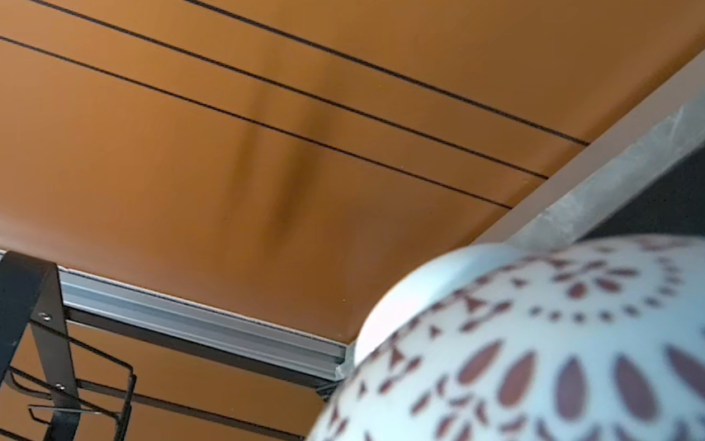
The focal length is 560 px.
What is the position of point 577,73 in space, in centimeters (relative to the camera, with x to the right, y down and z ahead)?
(11.2, -7.0, 30.6)

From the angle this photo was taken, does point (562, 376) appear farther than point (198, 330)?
No

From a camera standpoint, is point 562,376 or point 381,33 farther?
point 381,33

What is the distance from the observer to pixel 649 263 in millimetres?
70

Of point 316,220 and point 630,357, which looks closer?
point 630,357

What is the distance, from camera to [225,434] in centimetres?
60.4

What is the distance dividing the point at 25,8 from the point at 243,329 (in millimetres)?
409

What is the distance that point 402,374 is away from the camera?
0.236ft

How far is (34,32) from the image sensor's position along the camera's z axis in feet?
1.019

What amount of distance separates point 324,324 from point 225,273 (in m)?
0.135

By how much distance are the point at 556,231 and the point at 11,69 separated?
1.120 feet

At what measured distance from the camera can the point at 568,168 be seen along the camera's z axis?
13.77 inches

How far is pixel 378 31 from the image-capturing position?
0.960 feet

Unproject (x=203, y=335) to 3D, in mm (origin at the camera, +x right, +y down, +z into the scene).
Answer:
(-176, 125, 621)

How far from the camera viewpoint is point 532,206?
0.372 m

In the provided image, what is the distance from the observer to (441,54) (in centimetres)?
30.3

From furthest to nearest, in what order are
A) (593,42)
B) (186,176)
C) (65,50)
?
(186,176)
(65,50)
(593,42)

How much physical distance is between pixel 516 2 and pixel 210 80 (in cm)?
17.1

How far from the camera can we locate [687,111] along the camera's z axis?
259mm

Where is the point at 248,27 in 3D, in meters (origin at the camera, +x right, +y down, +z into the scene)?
(-0.058, -0.096, 0.297)

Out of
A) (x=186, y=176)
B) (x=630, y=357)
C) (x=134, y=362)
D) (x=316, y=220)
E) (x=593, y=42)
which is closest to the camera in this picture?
(x=630, y=357)

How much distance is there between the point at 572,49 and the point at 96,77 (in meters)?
0.272
